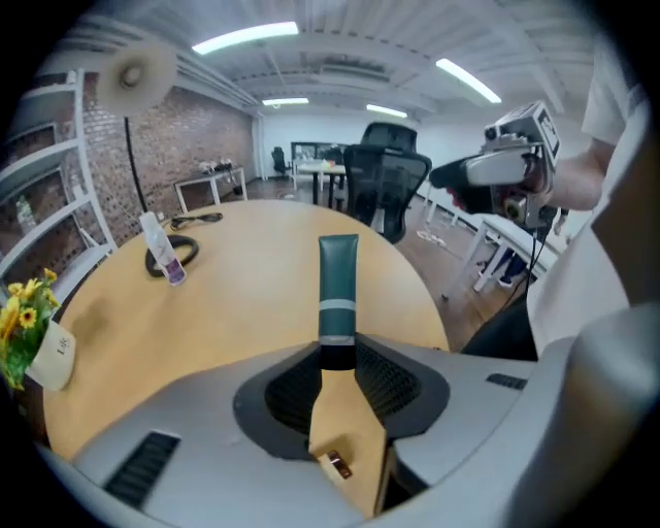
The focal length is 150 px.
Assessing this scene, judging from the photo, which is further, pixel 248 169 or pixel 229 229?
pixel 248 169

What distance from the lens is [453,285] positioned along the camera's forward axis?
1.143m

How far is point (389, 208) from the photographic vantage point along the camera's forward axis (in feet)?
3.334

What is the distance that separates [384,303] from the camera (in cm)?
24.7

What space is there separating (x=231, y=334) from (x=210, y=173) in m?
2.924

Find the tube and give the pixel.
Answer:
(338, 285)

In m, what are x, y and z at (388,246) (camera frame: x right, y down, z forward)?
(0.144, -0.032, 0.393)

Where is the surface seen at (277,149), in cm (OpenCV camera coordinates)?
(-187.1, -373.2, 445.3)

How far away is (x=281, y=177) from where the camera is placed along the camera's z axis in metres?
5.204

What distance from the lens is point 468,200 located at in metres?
0.158

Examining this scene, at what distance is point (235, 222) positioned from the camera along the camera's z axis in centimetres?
45.9

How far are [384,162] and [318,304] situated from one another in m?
0.864

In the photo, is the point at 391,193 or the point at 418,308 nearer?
the point at 418,308

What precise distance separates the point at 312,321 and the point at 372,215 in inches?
36.46

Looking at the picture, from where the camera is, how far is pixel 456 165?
0.492 feet

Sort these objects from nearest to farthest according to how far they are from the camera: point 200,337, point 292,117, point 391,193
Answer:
point 200,337 < point 391,193 < point 292,117

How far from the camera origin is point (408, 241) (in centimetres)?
208.0

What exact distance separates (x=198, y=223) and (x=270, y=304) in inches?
19.09
